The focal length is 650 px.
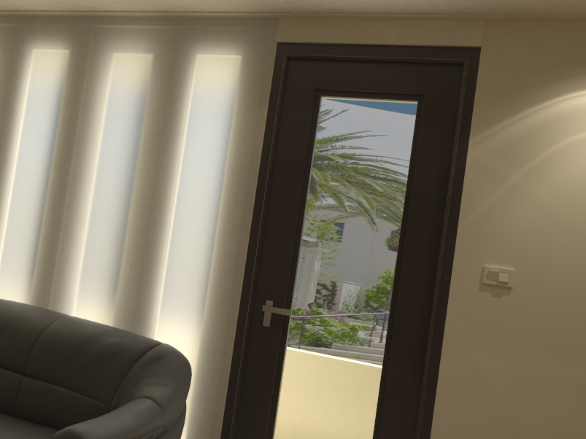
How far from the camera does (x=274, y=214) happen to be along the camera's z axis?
3.30 meters

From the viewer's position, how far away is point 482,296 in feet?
9.62

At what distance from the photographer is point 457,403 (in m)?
2.92

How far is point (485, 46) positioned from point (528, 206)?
77 cm

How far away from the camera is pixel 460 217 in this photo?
299 cm

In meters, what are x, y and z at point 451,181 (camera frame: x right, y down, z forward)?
(0.73, -0.17, 3.02)

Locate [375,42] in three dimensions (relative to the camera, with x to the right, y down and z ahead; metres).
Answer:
(0.40, -0.86, 3.17)

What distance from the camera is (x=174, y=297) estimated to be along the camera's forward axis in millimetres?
3376

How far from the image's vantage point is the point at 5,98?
3842mm

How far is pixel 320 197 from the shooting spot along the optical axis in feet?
10.7

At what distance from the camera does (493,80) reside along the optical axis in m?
3.01

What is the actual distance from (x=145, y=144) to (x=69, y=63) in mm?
724

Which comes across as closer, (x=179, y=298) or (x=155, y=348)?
(x=155, y=348)

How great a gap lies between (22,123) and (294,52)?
1.70 metres

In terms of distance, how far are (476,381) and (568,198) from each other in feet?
2.94

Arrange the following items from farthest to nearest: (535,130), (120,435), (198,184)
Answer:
(198,184), (535,130), (120,435)

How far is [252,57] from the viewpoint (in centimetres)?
337

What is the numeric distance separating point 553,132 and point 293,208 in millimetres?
1251

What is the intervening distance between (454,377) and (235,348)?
1.07 meters

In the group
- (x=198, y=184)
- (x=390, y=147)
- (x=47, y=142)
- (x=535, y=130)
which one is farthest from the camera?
(x=47, y=142)

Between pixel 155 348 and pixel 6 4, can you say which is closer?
pixel 155 348

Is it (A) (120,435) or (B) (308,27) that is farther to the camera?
(B) (308,27)

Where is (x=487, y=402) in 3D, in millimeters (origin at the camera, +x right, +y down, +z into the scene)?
(859, 810, 2885)
